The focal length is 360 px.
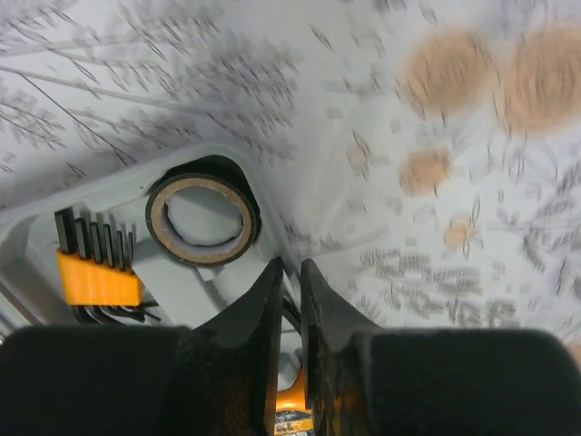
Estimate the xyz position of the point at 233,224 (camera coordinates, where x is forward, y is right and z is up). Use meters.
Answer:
(0.146, -0.024, -0.001)

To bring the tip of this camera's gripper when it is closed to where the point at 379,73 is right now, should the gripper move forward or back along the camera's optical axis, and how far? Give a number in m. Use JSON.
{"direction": "back", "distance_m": 0.021}

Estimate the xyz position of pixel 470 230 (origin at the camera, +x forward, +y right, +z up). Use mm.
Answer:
(165, 83, -4)

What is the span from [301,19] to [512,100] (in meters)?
0.086

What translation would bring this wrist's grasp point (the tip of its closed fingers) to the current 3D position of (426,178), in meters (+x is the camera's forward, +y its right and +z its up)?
(0.002, 0.057, 0.037)

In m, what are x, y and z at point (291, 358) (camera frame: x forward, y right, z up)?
(0.189, -0.001, -0.073)

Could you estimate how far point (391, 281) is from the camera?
17.9cm

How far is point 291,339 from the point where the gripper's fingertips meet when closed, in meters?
0.055

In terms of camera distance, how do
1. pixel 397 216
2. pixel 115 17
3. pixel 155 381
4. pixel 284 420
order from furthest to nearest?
pixel 284 420, pixel 397 216, pixel 115 17, pixel 155 381

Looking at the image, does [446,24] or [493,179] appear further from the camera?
[493,179]

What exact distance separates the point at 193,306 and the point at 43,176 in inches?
3.25

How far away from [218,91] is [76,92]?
0.169 feet

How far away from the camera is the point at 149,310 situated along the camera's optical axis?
0.548 ft

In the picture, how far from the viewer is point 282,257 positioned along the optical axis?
162 millimetres

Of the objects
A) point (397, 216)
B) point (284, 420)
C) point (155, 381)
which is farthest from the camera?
point (284, 420)

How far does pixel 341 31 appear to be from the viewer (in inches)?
4.78

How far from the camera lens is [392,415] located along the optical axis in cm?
2.9

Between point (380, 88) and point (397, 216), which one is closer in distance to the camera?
point (380, 88)

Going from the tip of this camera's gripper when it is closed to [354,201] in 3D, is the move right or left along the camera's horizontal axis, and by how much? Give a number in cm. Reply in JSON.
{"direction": "right", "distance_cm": 2.7}

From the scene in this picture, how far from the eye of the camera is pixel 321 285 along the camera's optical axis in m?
0.109

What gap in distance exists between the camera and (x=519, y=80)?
0.432 feet

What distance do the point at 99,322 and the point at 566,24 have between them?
22.4 cm

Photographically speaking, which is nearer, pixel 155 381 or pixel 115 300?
pixel 155 381

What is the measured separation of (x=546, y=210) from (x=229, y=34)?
0.155 meters

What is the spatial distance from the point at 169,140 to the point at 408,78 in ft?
0.307

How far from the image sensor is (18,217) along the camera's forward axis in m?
0.144

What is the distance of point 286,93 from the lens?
13.1 centimetres
